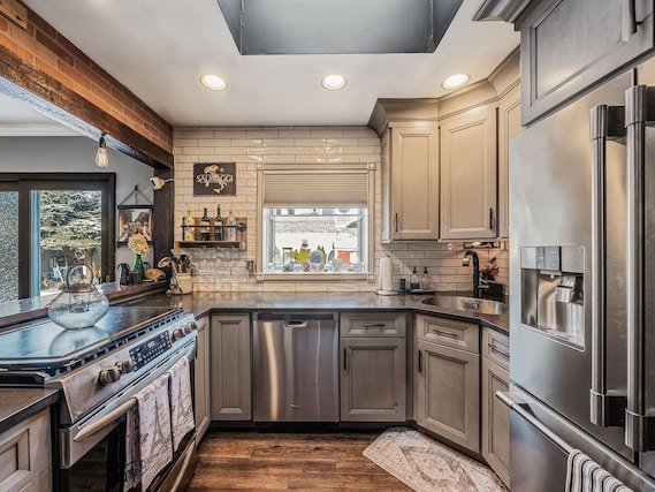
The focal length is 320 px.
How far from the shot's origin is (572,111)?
922mm

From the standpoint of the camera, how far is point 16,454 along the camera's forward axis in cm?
80

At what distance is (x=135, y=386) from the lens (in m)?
1.22

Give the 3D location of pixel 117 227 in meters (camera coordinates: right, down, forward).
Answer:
(-2.00, -0.18, 2.96)

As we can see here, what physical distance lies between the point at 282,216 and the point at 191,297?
1080mm

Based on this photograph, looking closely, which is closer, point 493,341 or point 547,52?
point 547,52

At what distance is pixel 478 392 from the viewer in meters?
1.88

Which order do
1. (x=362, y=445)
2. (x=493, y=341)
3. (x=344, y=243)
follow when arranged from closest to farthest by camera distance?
(x=493, y=341) → (x=362, y=445) → (x=344, y=243)

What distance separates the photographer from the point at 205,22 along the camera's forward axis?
61.1 inches

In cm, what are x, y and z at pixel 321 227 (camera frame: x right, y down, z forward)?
(-6, -18, 303)

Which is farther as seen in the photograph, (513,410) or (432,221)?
(432,221)

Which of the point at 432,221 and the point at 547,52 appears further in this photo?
the point at 432,221

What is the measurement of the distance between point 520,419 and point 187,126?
3.14m

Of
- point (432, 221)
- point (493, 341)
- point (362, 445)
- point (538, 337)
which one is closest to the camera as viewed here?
point (538, 337)

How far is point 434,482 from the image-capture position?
69.8 inches

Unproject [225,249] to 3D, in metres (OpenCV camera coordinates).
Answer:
(-0.95, 0.03, 2.90)

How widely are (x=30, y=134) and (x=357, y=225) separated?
3.23m

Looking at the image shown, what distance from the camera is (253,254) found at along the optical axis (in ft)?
9.56

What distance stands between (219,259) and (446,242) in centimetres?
201

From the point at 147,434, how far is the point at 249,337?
103 centimetres

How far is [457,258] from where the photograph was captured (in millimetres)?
2803

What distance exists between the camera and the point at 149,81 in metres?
2.07

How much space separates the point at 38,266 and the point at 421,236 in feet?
12.1
